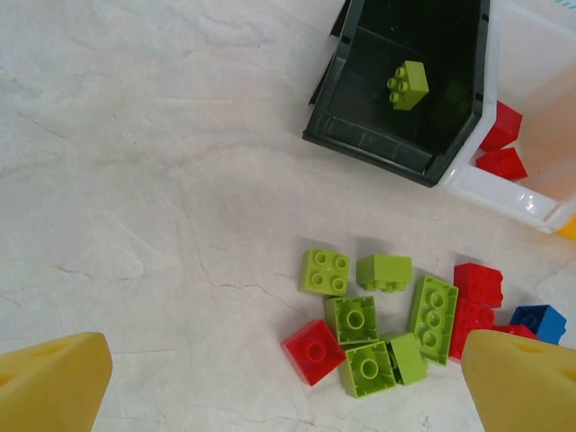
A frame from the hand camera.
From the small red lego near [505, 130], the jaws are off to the left as seen in the photo.
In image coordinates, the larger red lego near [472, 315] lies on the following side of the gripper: right.
